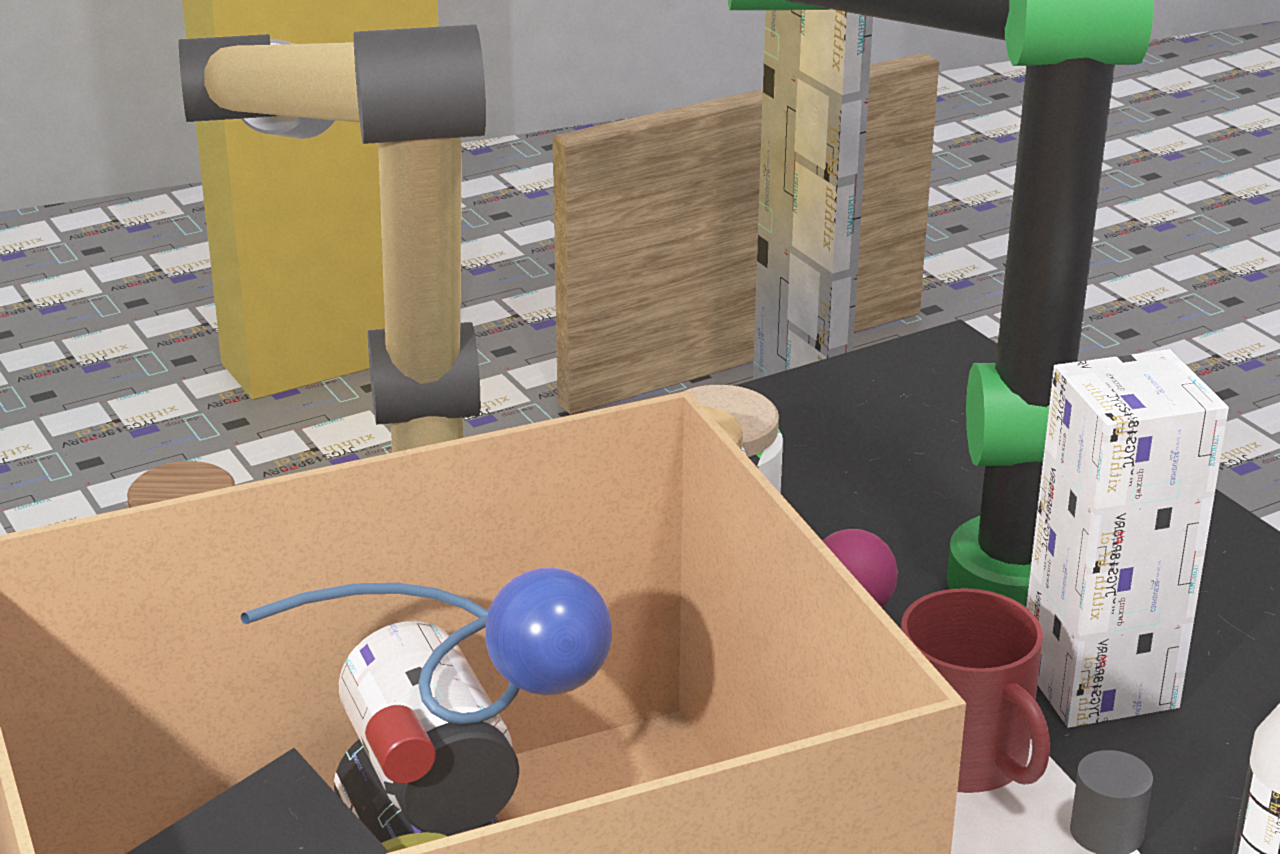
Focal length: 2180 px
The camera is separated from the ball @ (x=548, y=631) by 106.9cm.
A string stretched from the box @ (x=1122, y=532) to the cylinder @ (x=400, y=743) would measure 44.2cm.
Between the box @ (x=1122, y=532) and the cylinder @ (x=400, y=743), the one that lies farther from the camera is the box.
